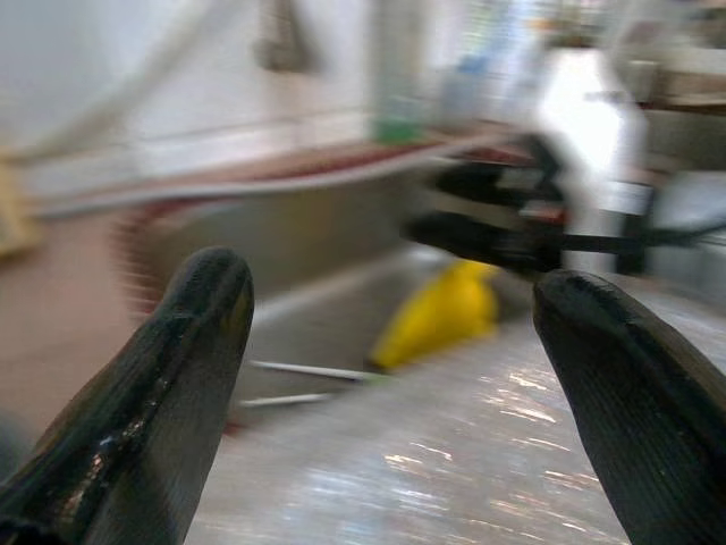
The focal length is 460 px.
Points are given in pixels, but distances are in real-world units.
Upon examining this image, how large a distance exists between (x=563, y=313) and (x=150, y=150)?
0.473 m

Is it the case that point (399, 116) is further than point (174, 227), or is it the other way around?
point (399, 116)

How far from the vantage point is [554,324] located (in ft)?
0.310

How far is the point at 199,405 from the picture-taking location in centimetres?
7.2

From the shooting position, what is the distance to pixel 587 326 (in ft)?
0.274

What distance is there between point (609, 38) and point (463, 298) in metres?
0.531

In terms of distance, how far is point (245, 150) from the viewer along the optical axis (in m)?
0.519

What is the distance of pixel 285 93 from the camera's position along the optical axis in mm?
519

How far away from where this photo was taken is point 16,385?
0.723ft

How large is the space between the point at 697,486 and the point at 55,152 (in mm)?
506

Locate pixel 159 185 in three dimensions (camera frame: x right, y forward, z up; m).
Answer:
(-0.212, 0.460, 0.088)

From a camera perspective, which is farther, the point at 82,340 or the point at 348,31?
the point at 348,31

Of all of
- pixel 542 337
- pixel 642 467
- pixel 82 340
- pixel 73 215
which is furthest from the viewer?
pixel 73 215

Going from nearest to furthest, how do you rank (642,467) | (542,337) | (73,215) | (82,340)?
(642,467), (542,337), (82,340), (73,215)

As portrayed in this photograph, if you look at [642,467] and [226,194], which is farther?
[226,194]

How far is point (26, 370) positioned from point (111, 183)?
0.277 m

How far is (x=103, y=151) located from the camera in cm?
43.9

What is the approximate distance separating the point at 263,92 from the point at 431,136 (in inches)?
8.69

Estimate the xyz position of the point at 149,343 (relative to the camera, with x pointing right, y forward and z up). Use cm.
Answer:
(-3.2, 6.7, -1.0)

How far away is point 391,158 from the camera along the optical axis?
0.529 metres

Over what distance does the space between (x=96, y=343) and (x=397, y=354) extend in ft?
0.840

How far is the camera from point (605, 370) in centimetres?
7.8

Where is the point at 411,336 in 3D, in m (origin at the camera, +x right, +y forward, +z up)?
(0.040, 0.427, -0.060)
